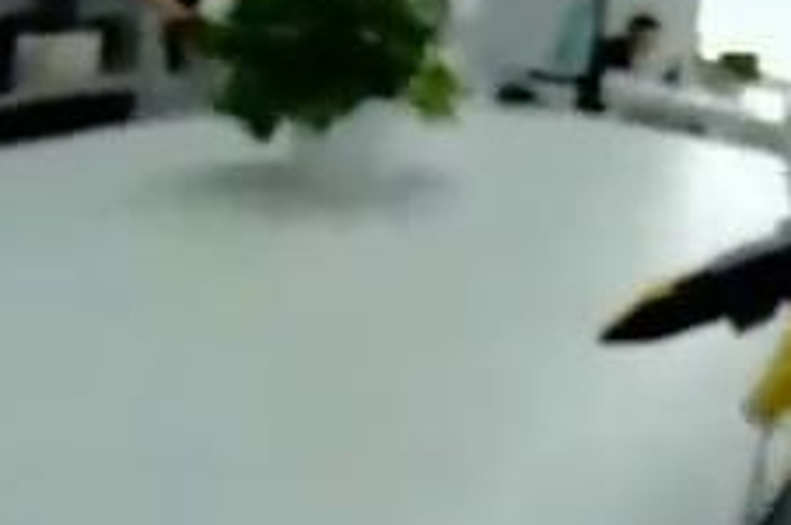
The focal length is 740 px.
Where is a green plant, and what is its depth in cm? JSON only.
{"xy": [327, 40], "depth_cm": 86.5}
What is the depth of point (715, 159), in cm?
154.3
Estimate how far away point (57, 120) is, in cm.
276.2
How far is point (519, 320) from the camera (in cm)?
64.2
